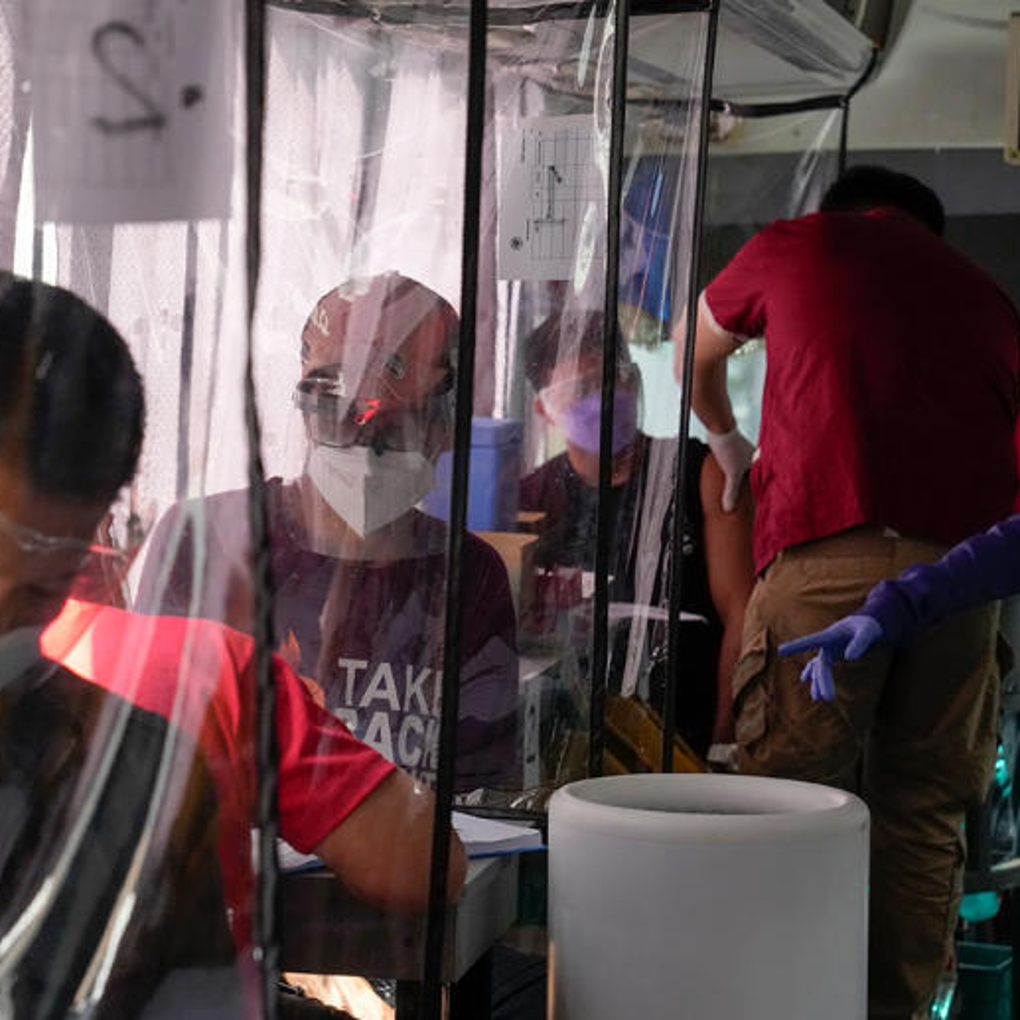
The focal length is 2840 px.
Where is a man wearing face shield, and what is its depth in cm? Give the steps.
Location: (364, 541)
Endpoints: (324, 296), (411, 774)
Size in the image = √((411 − 324)² + (774 − 296)²) = 486 px
Real size ≈ 40.8 cm
Distance = focal length × real size / size in the image = 2840 × 40.8 / 486 = 238.4 cm
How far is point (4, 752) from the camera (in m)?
1.750
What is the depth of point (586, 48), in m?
3.091
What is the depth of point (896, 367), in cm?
366.2
